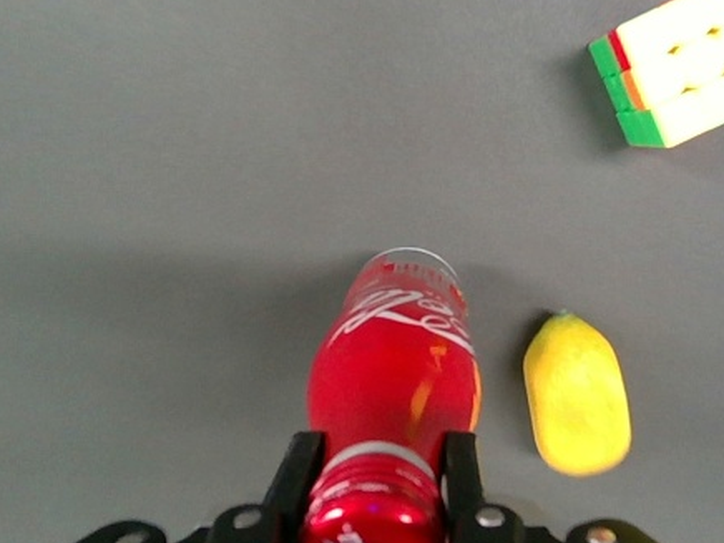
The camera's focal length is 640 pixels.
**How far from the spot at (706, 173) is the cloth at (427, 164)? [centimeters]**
cloth not found

**Range to the small yellow lemon-like ball? [centimeters]**
30.2 cm

**how far away is the spot at (550, 12) from the camera in this shot
[centimeters]**
30.7 cm

**Nearer to camera: the colourful cube, or the spot at (577, 151)?**
the colourful cube

**Can the camera see the coke bottle right now? (yes/no)**
yes

**Length of the straight line joining the spot at (107, 254) and the spot at (239, 500)? [centimeters]**
16.0 cm

